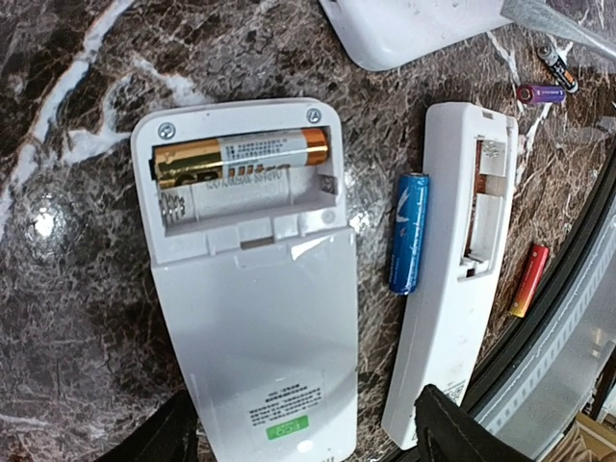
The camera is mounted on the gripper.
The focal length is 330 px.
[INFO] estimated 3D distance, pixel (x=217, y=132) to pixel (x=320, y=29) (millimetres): 49
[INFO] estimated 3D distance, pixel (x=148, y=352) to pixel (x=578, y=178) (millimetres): 269
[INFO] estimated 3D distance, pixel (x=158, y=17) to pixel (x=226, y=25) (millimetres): 19
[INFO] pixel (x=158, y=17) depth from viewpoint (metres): 0.07
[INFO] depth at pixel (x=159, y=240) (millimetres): 69
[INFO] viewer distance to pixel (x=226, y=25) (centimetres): 8
